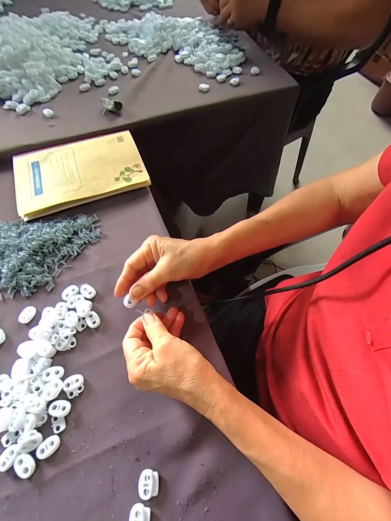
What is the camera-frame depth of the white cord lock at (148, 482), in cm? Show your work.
Opposite edges: (147, 468), (147, 500)
Physical size parallel to the image plane ≈ 3.2 cm
Size in the image = 500 − 468 = 32 px
Focal length ≈ 220 px
Distance = focal length × physical size / size in the image = 220 × 3.2 / 32 = 22.0 cm
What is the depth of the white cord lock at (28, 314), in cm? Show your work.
Opposite edges: (34, 306), (20, 323)
Physical size parallel to the image plane ≈ 2.8 cm
Size in the image = √((34 − 20)² + (323 − 306)²) = 22 px
Distance = focal length × physical size / size in the image = 220 × 2.8 / 22 = 28.0 cm
